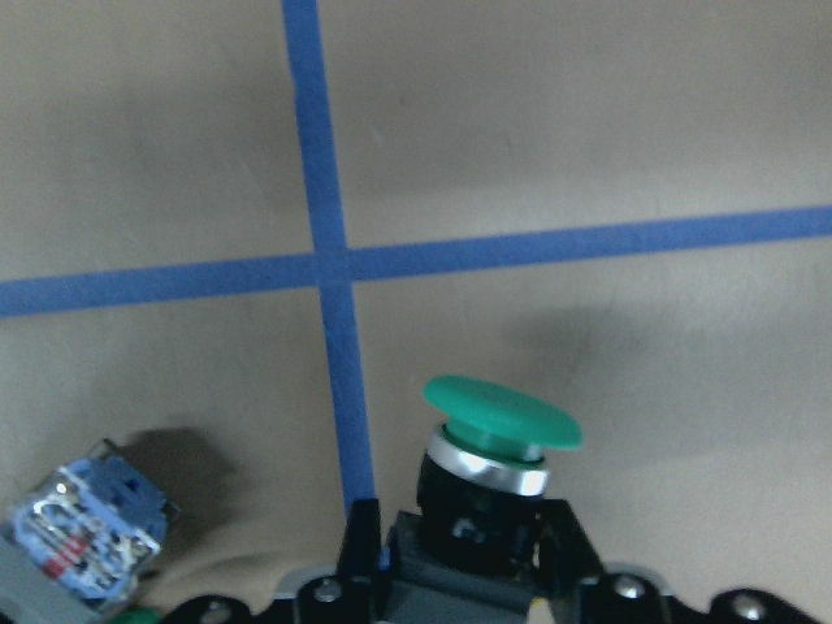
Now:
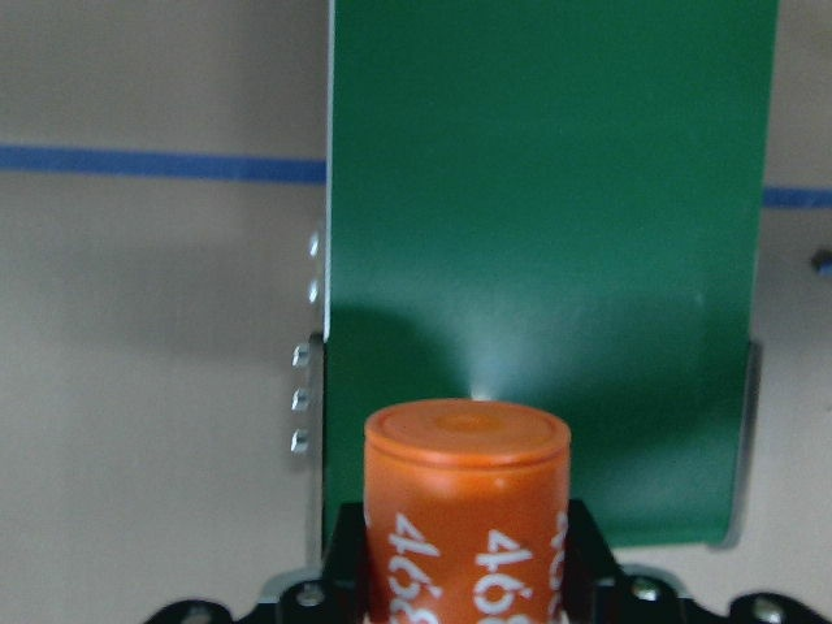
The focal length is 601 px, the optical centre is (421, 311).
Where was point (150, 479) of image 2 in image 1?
out of view
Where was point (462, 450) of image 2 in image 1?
moved
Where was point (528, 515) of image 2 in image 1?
moved
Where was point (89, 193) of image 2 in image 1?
out of view
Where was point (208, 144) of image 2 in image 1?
out of view
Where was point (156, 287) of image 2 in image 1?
out of view
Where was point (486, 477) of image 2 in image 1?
moved
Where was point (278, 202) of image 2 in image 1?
out of view
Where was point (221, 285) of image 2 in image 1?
out of view
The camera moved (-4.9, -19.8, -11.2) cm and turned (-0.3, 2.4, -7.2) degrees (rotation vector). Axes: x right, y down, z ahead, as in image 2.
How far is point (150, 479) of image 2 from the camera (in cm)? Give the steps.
Match in image 1: out of view, so can't triangulate
Estimated depth ≈ 25.9 cm
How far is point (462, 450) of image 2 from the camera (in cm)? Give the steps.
Match in image 1: it moved, so can't triangulate
Estimated depth ≈ 12.3 cm
